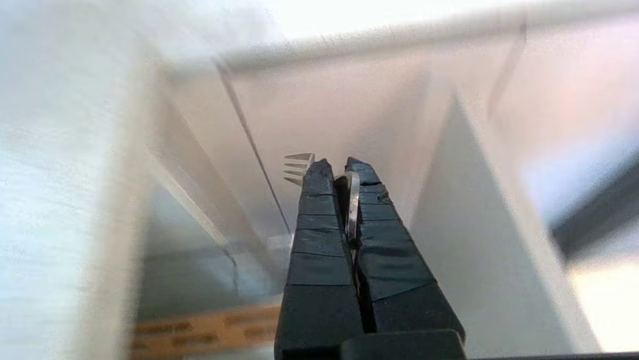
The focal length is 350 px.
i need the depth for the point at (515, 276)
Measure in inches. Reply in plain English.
Seen from the camera, the point at (515, 276) lies at a depth of 10.0 in.
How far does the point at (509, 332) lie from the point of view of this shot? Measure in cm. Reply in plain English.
Relative to the camera, the point at (509, 332) sits at a depth of 27.4 cm.
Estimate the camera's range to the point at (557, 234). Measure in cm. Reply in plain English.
From the lens, the point at (557, 234) is about 90.0 cm away.
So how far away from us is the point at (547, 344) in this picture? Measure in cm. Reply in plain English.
The point at (547, 344) has a depth from the camera of 22.4 cm.
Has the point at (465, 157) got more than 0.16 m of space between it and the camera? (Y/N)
Y
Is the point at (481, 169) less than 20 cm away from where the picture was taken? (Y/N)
N
